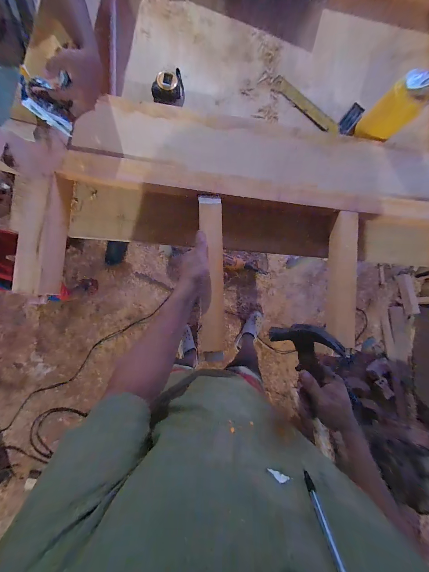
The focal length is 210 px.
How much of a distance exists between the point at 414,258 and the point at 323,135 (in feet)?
1.381

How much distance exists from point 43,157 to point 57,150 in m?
0.050

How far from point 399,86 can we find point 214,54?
0.457 metres

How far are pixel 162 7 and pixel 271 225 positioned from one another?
0.635 m

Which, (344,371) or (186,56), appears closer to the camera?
(344,371)

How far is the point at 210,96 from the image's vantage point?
1.837 ft

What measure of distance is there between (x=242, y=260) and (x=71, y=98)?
3.546 ft

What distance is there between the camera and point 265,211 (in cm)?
51.7

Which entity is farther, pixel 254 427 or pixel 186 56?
pixel 186 56

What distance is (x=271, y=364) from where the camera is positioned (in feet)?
4.456

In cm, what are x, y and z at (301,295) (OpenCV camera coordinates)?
(59.6, 6.2, 144.7)

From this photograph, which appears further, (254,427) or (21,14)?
(21,14)

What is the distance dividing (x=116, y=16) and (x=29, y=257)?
2.023ft

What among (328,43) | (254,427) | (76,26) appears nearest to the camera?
(254,427)

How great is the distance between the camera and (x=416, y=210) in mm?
546

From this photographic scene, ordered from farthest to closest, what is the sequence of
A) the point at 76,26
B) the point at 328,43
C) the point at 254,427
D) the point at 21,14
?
1. the point at 328,43
2. the point at 21,14
3. the point at 76,26
4. the point at 254,427

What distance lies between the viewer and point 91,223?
0.514 m

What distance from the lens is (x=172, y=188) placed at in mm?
483

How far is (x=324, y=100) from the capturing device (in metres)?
0.587

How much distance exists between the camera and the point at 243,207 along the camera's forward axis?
1.681 feet

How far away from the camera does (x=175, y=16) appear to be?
21.89 inches

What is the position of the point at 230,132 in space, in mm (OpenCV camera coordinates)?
(39, -377, 518)

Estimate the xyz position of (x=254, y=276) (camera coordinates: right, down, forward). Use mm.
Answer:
(263, -59, 1393)
